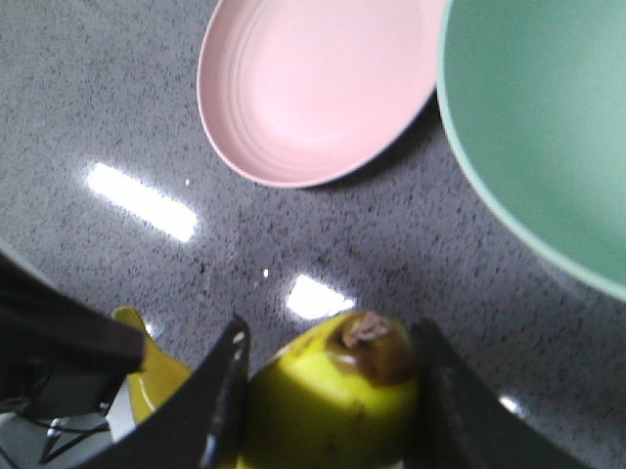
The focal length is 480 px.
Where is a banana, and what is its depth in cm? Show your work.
Pixel: (331, 403)
Endpoints: (247, 389), (418, 389)
Size in pixels = 418 - 247 = 171 px
Physical size ≈ 3.1 cm
Depth = focal length * physical size / size in pixels = 480 * 3.1 / 171 = 8.7 cm
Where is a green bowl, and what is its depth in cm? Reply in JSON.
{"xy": [531, 83], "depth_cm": 22.3}
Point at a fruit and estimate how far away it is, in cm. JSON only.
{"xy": [161, 375], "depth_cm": 21.1}
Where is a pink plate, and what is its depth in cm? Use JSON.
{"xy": [311, 83], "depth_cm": 33.6}
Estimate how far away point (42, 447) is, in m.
0.225
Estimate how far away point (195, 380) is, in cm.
8.1
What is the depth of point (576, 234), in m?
0.187
